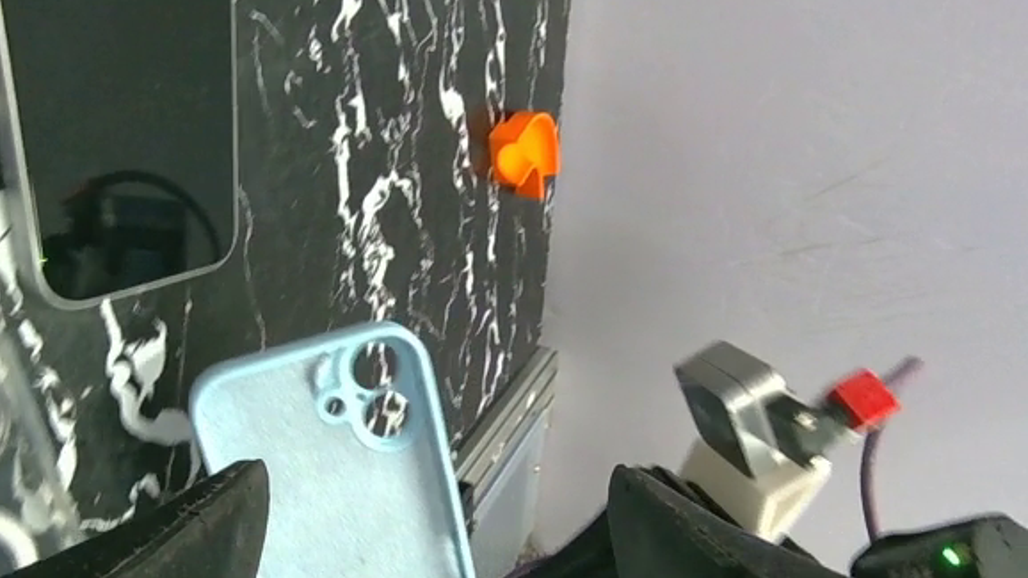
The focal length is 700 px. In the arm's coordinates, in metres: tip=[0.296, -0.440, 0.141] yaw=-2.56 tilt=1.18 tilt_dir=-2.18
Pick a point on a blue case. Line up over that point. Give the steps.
Blue case: pixel (365, 577)
Going straight down, the gripper lands at: (56, 372)
Offset right in the picture ≈ 0.048 m
Offset up in the picture ≈ -0.093 m
Picture right, in the arm's axes = (cos(yaw), sin(yaw)) = (cos(-2.56), sin(-2.56)) = (-0.836, -0.549)
Picture up, in the arm's axes = (-sin(yaw), cos(yaw)) = (0.549, -0.836)
Move = offset right × picture right + offset up × picture up = 0.048 × (-0.836, -0.549) + (-0.093) × (0.549, -0.836) = (-0.091, 0.051) m
New position = tip + move = (0.296, -0.440) + (-0.091, 0.051) = (0.205, -0.389) m
Length of the move = √((-0.091)² + 0.051²) = 0.104 m
Already lined up (within 0.02 m)? 0.104 ≥ 0.02, so no
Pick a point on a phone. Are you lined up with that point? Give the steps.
Phone: pixel (109, 59)
Going straight down, the gripper lands at: (56, 372)
Offset right in the picture ≈ 0.036 m
Offset up in the picture ≈ 0.076 m
Picture right, in the arm's axes = (cos(yaw), sin(yaw)) = (cos(-2.56), sin(-2.56)) = (-0.836, -0.549)
Picture up, in the arm's axes = (-sin(yaw), cos(yaw)) = (0.549, -0.836)
Move = offset right × picture right + offset up × picture up = 0.036 × (-0.836, -0.549) + 0.076 × (0.549, -0.836) = (0.012, -0.083) m
New position = tip + move = (0.296, -0.440) + (0.012, -0.083) = (0.308, -0.523) m
Length of the move = √(0.012² + (-0.083)²) = 0.084 m
Lined up (within 0.02 m)? 0.084 ≥ 0.02, so no
